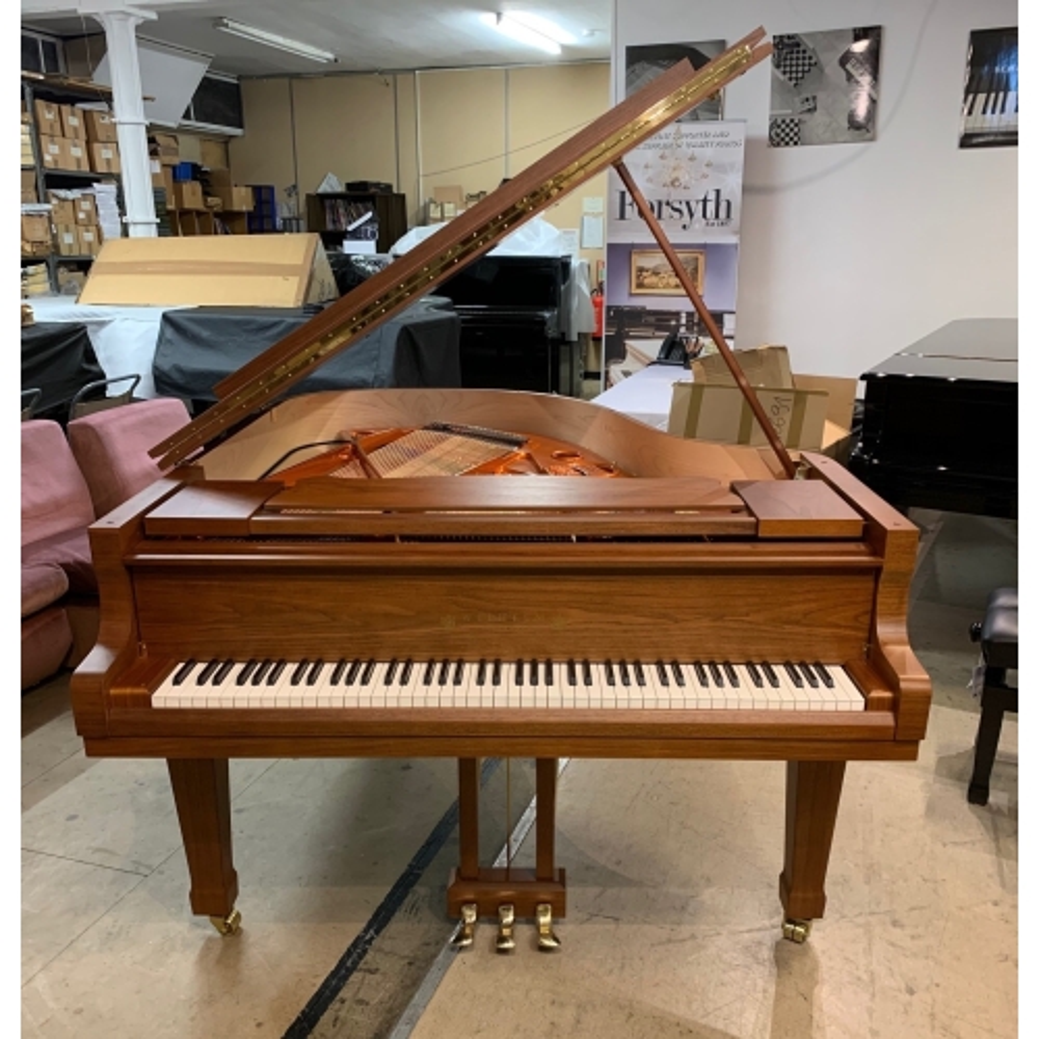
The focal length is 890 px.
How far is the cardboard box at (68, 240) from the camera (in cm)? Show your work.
Edges: (58, 253), (86, 253)
True size ~ 22.2 cm
Apparent size = 86 - 58 = 28 px
Depth = focal length * true size / apparent size = 890 * 22.2 / 28 = 705.6 cm
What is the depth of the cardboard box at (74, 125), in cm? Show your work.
Edges: (70, 105), (75, 140)
True size ~ 27.9 cm
Apparent size = sqrt((75 - 70)**2 + (140 - 105)**2) = 35 px
Depth = focal length * true size / apparent size = 890 * 27.9 / 35 = 709.5 cm
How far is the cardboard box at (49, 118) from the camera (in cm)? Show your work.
Edges: (45, 100), (50, 136)
True size ~ 27.6 cm
Apparent size = sqrt((50 - 45)**2 + (136 - 100)**2) = 36 px
Depth = focal length * true size / apparent size = 890 * 27.6 / 36 = 682.3 cm
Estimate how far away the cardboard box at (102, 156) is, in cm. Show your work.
Edges: (104, 142), (104, 173)
True size ~ 25.8 cm
Apparent size = 173 - 142 = 31 px
Depth = focal length * true size / apparent size = 890 * 25.8 / 31 = 740.7 cm
